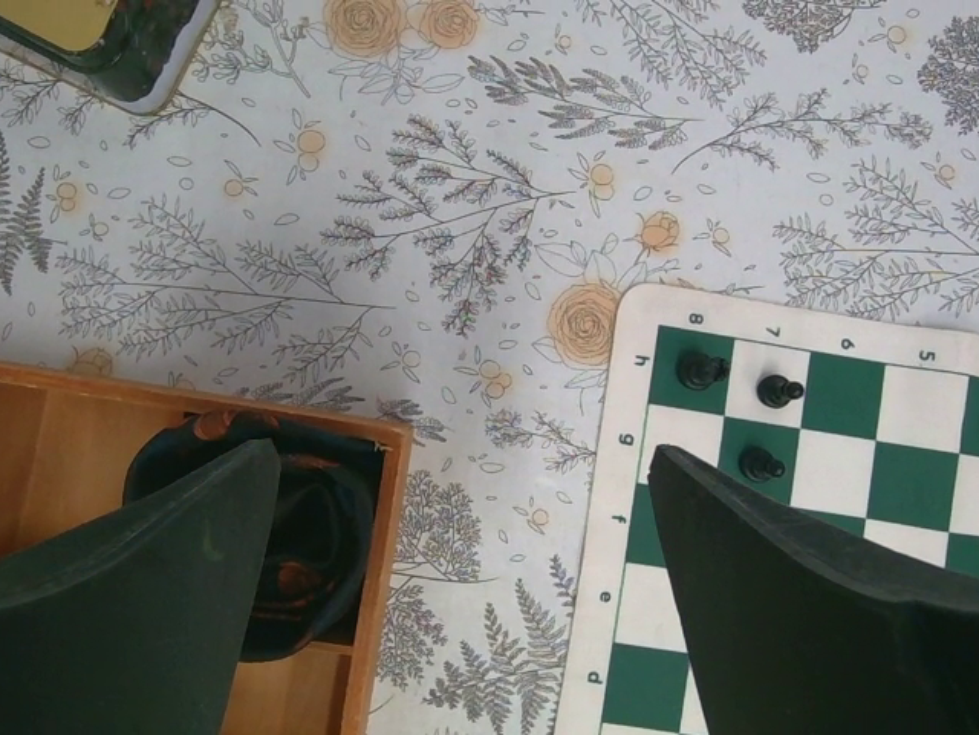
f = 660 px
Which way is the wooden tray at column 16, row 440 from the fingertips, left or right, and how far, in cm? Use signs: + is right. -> -19.9
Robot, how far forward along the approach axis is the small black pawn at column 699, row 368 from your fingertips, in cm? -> 11.1
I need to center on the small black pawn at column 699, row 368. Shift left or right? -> right
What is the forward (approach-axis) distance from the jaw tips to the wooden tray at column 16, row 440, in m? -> 0.079
